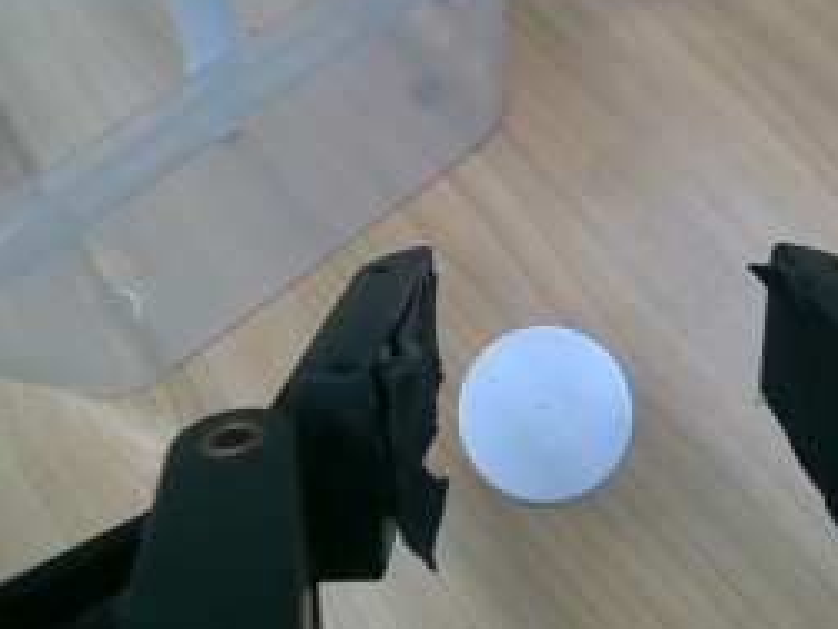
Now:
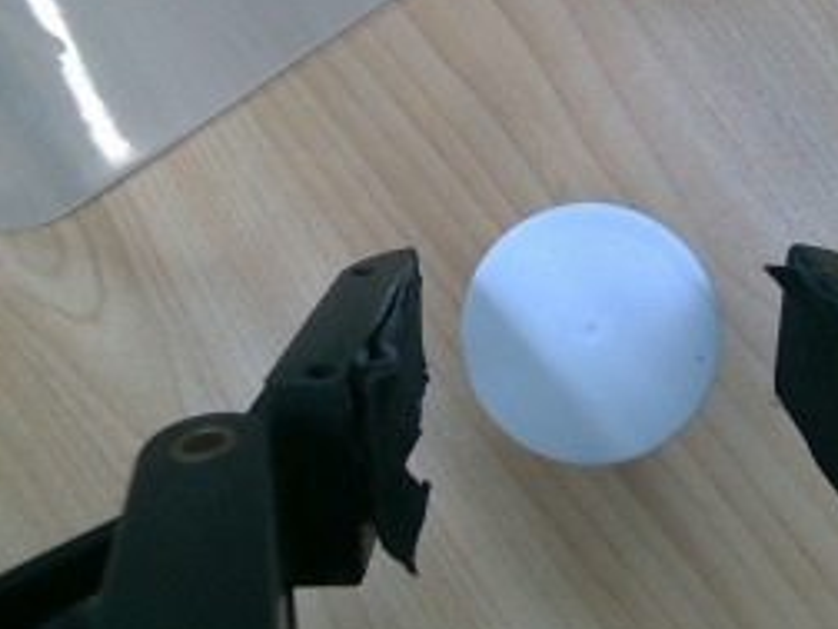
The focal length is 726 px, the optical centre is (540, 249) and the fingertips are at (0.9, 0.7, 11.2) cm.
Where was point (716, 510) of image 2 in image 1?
[668, 568]
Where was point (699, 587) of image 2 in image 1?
out of view
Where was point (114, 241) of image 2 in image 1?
[193, 397]
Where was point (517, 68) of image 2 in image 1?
[486, 246]
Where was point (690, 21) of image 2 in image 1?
[608, 204]
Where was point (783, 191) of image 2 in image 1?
[688, 317]
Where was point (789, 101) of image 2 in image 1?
[685, 253]
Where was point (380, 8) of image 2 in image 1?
[386, 213]
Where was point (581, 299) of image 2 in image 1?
[538, 387]
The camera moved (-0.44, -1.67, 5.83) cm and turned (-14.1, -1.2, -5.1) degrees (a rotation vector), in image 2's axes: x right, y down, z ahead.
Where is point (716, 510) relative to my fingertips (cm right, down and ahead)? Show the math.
Match in image 1: (668, 568)
Lens distortion: small
With the camera's turn undone = (668, 568) rotated by (14.1, 1.2, 5.1) degrees = (655, 383)
Parallax in y = 383 - 510 = -127 px
Pixels from centre = 383 - 249 = 134 px
Depth = (focal length * move down - pixels from centre * move ahead) / parallax = (726 * (-1.67) - 134 * 5.83) / (-127) = (-1212.42 - 781.22) / (-127) = -1993.64 / (-127) = 15.7 cm
Right of the camera = (x - centre x) * depth / focal length = (716 - 540) * 15.7 / 726 = 3.8 cm
Down from the camera = (y - centre y) * depth / focal length = (510 - 249) * 15.7 / 726 = 5.6 cm
Offset = (right, down, depth) - fingertips = (3.8, 5.6, 15.7) - (0.9, 0.7, 11.2) = (2.9, 4.9, 4.5) cm
Would the fingertips close on that exact spot? no
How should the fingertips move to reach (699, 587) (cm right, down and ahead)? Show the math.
Match in image 1: out of view, so can't triangulate
Estimated depth ≈ 15.6 cm
Right of the camera = (x - centre x) * depth / focal length = (699 - 540) * 15.6 / 726 = 3.4 cm
Down from the camera = (y - centre y) * depth / focal length = (587 - 249) * 15.6 / 726 = 7.3 cm
Offset = (right, down, depth) - fingertips = (3.4, 7.3, 15.6) - (0.9, 0.7, 11.2) = (2.5, 6.6, 4.4) cm
Would the fingertips close on that exact spot? no
